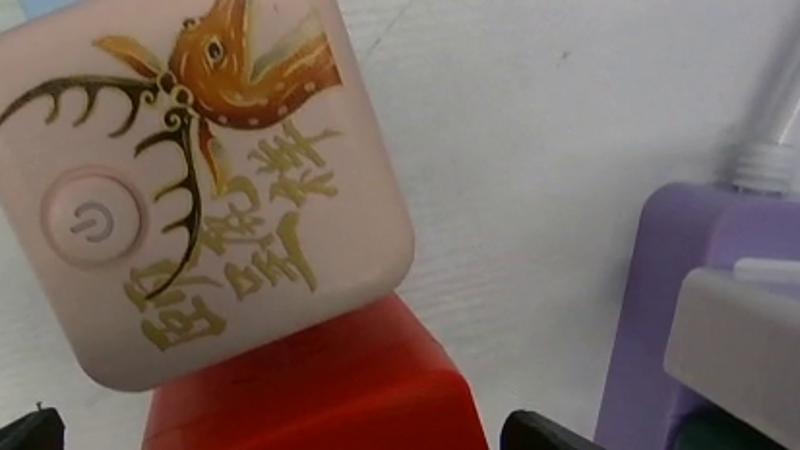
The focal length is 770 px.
Told to pick the object farther right in the photo, which should the robot choose: the purple power strip or the beige deer-printed cube plug at column 177, row 152?
=> The purple power strip.
In a nearest-first ordering of the beige deer-printed cube plug at column 177, row 152 and the purple power strip by distance from the camera, would placing the purple power strip second be wrong or correct?
=> Correct.
If a robot used the purple power strip's position as its estimate of where the beige deer-printed cube plug at column 177, row 152 is, which way would that estimate be off in the image, right or left?
=> Right.
